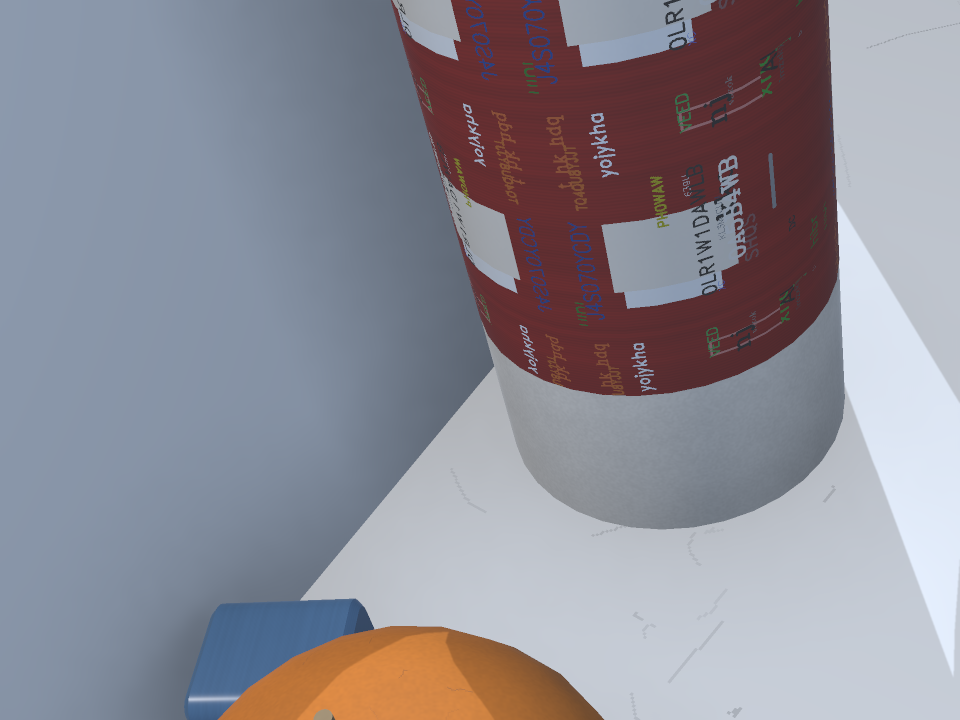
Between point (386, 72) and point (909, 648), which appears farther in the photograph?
point (386, 72)

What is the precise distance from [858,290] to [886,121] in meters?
0.07

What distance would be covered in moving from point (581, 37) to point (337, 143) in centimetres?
7.3

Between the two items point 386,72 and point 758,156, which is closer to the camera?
point 758,156

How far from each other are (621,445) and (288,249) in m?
0.08

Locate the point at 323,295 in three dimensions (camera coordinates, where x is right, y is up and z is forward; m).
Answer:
(-0.032, 0.013, 0.270)

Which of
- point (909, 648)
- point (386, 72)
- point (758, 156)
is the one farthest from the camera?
point (386, 72)

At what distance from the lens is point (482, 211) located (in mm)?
242

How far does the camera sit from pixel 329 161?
0.26m

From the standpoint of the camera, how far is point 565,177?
224 mm

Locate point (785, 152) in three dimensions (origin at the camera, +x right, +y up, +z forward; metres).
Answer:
(0.053, 0.036, 0.230)

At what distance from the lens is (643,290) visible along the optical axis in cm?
23.8

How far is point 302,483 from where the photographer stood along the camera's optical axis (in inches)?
11.01

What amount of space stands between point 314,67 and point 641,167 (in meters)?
0.07

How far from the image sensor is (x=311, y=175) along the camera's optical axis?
258 mm

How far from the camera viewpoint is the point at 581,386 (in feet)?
0.85

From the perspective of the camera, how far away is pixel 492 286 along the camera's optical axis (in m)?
0.26

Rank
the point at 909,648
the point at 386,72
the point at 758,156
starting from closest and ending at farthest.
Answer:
the point at 758,156 < the point at 909,648 < the point at 386,72

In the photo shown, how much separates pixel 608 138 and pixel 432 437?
0.12 meters

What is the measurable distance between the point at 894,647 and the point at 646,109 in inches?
4.45

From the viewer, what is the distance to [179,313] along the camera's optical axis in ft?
0.78

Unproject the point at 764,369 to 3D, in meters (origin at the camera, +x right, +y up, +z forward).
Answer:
(0.055, -0.002, 0.257)

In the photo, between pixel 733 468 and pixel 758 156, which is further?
pixel 733 468
